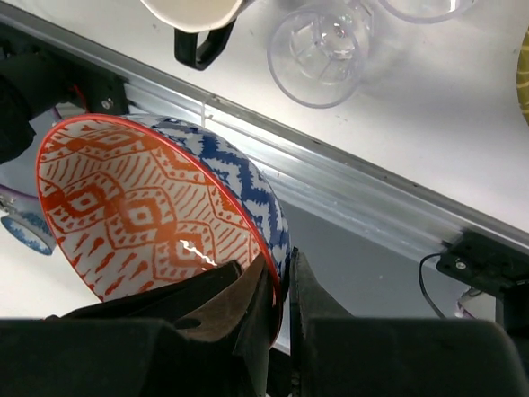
Along the image's vertical axis, the bowl at pixel <150, 199> is displaced from the mug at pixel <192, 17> in this direction: down.
The sideways direction that takes the gripper away from the mug is right.
In the image, the sideways direction toward the bowl at pixel <150, 199> for the gripper is left.
